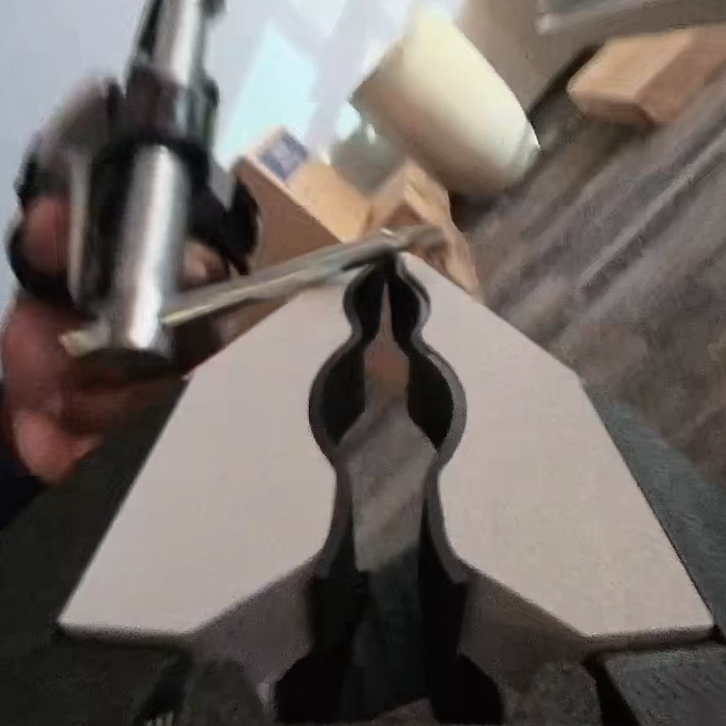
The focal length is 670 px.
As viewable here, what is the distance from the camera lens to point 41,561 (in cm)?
7.3

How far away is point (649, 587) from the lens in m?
0.070

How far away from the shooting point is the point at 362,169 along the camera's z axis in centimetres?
355.7

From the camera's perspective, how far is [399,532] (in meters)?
1.839

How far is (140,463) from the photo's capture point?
8.5 centimetres

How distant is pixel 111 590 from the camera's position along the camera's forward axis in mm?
70

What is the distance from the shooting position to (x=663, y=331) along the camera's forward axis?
1430 mm

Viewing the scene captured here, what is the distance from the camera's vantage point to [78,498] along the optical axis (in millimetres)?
80

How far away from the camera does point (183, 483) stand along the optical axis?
8.2 centimetres

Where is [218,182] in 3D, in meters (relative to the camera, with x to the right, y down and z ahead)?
(-0.049, -0.063, 0.229)

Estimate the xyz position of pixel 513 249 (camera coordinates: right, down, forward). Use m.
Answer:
(0.586, -0.446, 2.522)

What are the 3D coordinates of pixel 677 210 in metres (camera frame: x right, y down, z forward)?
(0.832, -0.407, 1.701)
